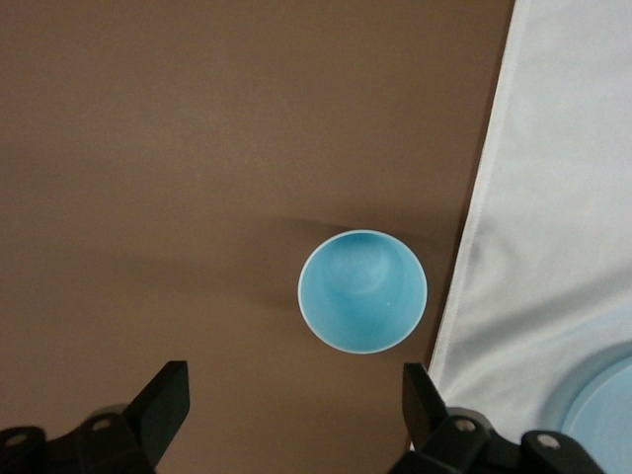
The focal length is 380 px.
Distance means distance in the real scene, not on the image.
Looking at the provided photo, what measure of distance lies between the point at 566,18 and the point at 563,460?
317 millimetres

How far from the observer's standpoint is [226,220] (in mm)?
313

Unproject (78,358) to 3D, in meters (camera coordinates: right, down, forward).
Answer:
(-0.213, 0.104, 0.335)

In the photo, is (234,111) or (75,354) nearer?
(234,111)

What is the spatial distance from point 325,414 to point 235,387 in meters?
0.082

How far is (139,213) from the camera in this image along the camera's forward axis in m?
0.314

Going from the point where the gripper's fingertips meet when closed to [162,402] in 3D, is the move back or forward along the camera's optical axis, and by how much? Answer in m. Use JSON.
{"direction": "back", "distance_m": 0.037}

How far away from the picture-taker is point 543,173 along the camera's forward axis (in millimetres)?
299

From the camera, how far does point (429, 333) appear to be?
12.68 inches

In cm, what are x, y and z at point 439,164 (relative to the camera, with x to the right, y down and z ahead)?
(9.5, -6.0, 30.1)

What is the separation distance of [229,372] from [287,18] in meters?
0.292

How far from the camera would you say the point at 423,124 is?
29.7 cm

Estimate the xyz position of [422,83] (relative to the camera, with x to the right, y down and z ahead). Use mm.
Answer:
(79, -121, 292)

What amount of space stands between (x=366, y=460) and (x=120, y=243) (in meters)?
0.286

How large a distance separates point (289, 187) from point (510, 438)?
0.289 metres

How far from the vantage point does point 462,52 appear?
0.288m

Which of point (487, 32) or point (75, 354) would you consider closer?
point (487, 32)

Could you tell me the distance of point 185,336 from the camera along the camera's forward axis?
1.079ft

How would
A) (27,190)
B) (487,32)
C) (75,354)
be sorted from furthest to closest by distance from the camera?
(75,354) → (27,190) → (487,32)

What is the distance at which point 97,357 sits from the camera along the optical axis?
1.098ft

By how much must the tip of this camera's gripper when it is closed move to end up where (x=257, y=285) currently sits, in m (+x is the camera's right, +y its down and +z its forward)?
(-0.041, -0.025, 0.156)

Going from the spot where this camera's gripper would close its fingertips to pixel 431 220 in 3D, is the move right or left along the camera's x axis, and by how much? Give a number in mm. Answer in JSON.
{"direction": "right", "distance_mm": 100}

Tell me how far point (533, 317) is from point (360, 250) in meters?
0.155

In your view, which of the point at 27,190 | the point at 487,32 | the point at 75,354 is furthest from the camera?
the point at 75,354

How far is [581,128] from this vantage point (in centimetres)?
29.3

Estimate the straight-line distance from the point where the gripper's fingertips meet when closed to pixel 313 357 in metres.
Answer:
0.168

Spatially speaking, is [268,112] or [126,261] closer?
[268,112]
